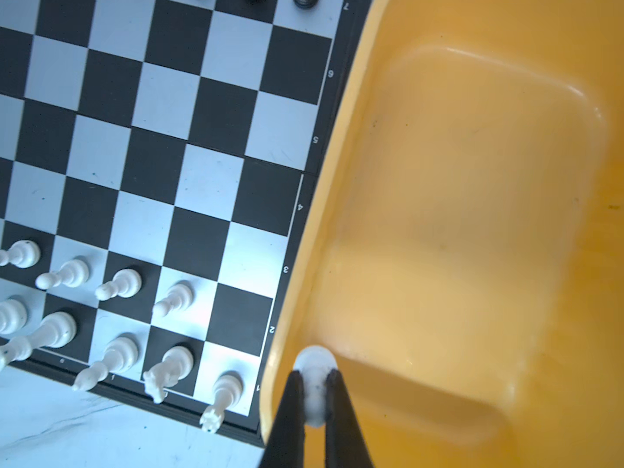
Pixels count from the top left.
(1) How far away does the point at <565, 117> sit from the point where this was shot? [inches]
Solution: 6.7 inches
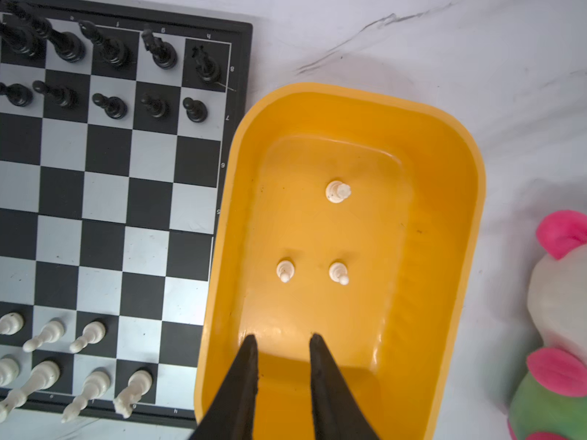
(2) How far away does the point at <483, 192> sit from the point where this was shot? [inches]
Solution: 6.3 inches
